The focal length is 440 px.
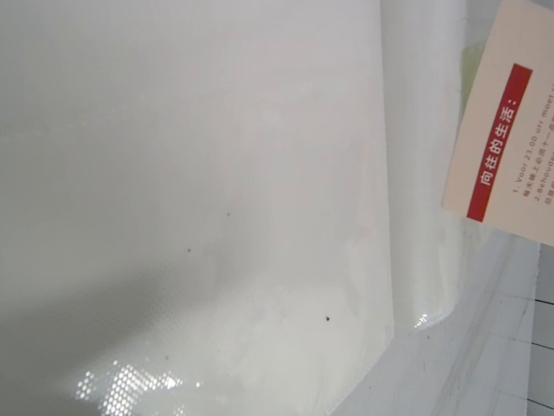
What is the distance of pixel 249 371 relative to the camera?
0.141 metres

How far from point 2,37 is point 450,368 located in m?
0.335

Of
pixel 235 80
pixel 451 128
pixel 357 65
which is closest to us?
pixel 235 80

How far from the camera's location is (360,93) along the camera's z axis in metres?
0.171

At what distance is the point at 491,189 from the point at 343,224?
100 millimetres

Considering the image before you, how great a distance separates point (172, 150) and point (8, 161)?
38mm

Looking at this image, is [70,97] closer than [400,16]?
Yes

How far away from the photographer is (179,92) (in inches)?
4.06

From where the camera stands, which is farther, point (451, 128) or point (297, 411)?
point (451, 128)

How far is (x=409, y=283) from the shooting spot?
22.0 cm

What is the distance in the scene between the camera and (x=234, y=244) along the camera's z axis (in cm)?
12.6

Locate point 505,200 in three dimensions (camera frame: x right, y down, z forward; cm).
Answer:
(11.2, -0.3, 23.1)

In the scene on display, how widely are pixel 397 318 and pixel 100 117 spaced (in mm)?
184

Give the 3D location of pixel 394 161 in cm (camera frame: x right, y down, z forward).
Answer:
(5.0, -1.9, 20.0)

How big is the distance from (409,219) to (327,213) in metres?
0.063

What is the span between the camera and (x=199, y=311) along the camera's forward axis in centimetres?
12.0

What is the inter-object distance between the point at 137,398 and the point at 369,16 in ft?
0.481

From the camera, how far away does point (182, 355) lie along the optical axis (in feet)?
0.387

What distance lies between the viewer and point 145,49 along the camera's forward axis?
9.5 cm

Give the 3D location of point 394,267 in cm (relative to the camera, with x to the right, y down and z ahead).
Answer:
(5.5, 2.6, 21.8)

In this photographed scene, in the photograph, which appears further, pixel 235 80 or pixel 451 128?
pixel 451 128

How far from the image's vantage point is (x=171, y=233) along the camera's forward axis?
0.108 metres

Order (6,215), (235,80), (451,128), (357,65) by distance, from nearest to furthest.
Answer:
(6,215)
(235,80)
(357,65)
(451,128)
